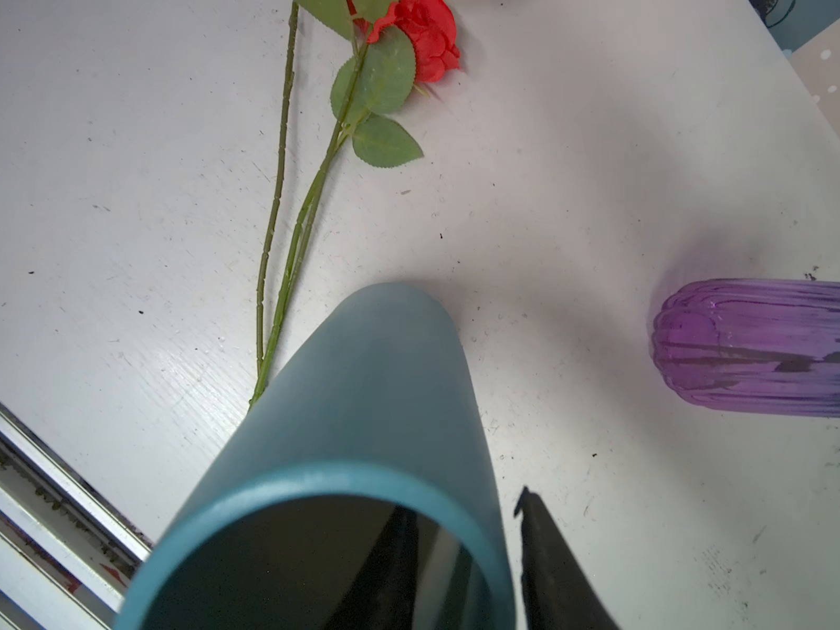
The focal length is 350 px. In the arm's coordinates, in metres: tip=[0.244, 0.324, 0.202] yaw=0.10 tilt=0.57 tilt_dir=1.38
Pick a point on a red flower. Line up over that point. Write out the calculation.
Red flower: pixel (415, 20)
Spot straight below the gripper: (467, 511)
Offset right in the image ≈ -0.010 m
Offset up in the image ≈ 0.247 m
Image right, in the arm's axes = (cos(yaw), sin(yaw)) = (cos(0.10), sin(0.10)) = (0.995, 0.100)
Image up, in the arm's axes = (-sin(yaw), cos(yaw)) = (-0.100, 0.995)
Move = offset right * image right + offset up * image up = -0.010 * (0.995, 0.100) + 0.247 * (-0.100, 0.995) = (-0.035, 0.245) m
New position = tip + move = (0.244, 0.324) + (-0.035, 0.245) = (0.209, 0.569) m
Distance to move = sqrt((-0.035)^2 + 0.245^2) = 0.247 m
Lined up already (within 0.02 m)? 0.247 >= 0.02, so no
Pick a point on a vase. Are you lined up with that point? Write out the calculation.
Vase: pixel (768, 346)
Spot straight below the gripper: (467, 511)
Offset right in the image ≈ 0.218 m
Offset up in the image ≈ 0.036 m
Image right, in the arm's axes = (cos(yaw), sin(yaw)) = (cos(0.10), sin(0.10)) = (0.995, 0.100)
Image up, in the arm's axes = (-sin(yaw), cos(yaw)) = (-0.100, 0.995)
Move = offset right * image right + offset up * image up = 0.218 * (0.995, 0.100) + 0.036 * (-0.100, 0.995) = (0.213, 0.058) m
New position = tip + move = (0.244, 0.324) + (0.213, 0.058) = (0.457, 0.382) m
Distance to move = sqrt(0.213^2 + 0.058^2) = 0.221 m
Lined up (within 0.02 m)? 0.221 >= 0.02, so no
